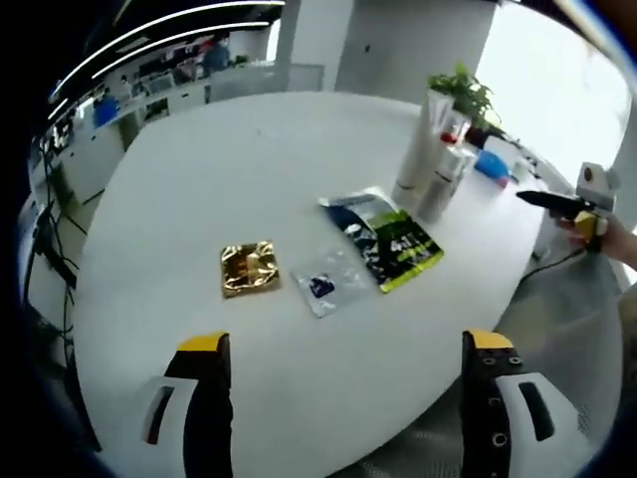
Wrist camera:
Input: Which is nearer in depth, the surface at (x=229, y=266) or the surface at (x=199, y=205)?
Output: the surface at (x=229, y=266)
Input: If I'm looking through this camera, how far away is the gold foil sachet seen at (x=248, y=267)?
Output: 21.2 cm
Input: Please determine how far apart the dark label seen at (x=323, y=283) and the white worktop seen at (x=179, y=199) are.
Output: 26.5 cm
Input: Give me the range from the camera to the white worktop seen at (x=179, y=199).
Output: 25.8 cm
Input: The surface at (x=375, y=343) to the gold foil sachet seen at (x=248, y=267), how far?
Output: 15.2 cm
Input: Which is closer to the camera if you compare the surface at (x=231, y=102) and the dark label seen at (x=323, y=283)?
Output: the dark label seen at (x=323, y=283)
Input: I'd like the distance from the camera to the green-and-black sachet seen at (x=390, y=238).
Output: 26.8 cm
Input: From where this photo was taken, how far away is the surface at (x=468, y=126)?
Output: 79.4 cm
